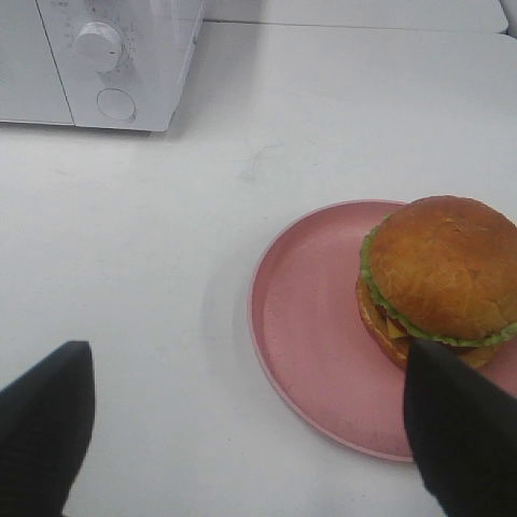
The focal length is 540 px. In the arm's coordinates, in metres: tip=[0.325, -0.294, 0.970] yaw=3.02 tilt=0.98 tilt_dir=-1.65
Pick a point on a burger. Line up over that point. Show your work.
Burger: pixel (449, 268)
Where the gripper would land: below the image
Error right in the image: about 0.111 m
Error up in the image: about 0.120 m
Image right, in the arm's axes = (cos(yaw), sin(yaw)) = (cos(3.02), sin(3.02)) = (-0.993, 0.121)
Image up, in the arm's axes = (-sin(yaw), cos(yaw)) = (-0.121, -0.993)
Move = error right * image right + error up * image up = 0.111 * (-0.993, 0.121) + 0.120 * (-0.121, -0.993) = (-0.125, -0.106) m
Target = tip + move = (0.325, -0.294) + (-0.125, -0.106) = (0.200, -0.400) m
Distance to move = sqrt((-0.125)^2 + (-0.106)^2) = 0.164 m
Already lined up (within 0.02 m)? 0.164 >= 0.02, so no
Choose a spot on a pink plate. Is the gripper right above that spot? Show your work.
Pink plate: pixel (304, 312)
Where the gripper would land: below the image
Error right in the image: about 0.032 m
Error up in the image: about 0.141 m
Image right, in the arm's axes = (cos(yaw), sin(yaw)) = (cos(3.02), sin(3.02)) = (-0.993, 0.121)
Image up, in the arm's axes = (-sin(yaw), cos(yaw)) = (-0.121, -0.993)
Move = error right * image right + error up * image up = 0.032 * (-0.993, 0.121) + 0.141 * (-0.121, -0.993) = (-0.049, -0.136) m
Target = tip + move = (0.325, -0.294) + (-0.049, -0.136) = (0.276, -0.430) m
Distance to move = sqrt((-0.049)^2 + (-0.136)^2) = 0.145 m
Lined up (within 0.02 m)? 0.145 >= 0.02, so no
